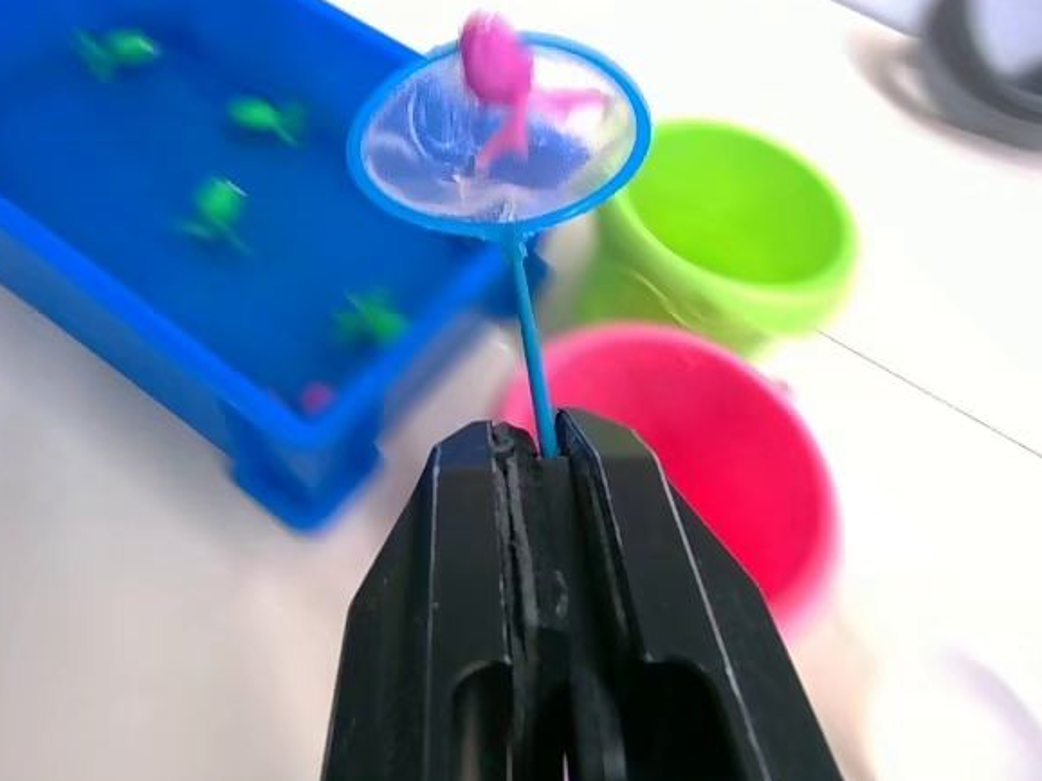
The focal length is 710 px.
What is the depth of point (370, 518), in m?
0.28
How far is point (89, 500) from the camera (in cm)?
26.8
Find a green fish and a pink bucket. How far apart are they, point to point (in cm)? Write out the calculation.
Green fish: pixel (253, 112), depth: about 35.5 cm
Pink bucket: pixel (770, 453), depth: about 23.7 cm
Offset across the image: about 27.1 cm
Depth offset = 35.5 - 23.7 = 11.8 cm
Straight-line distance = sqrt(offset across the image^2 + depth offset^2) = sqrt(27.1^2 + 11.8^2) = 29.6 cm
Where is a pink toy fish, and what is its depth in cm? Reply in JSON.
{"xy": [496, 62], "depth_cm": 18.2}
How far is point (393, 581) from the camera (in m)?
0.06
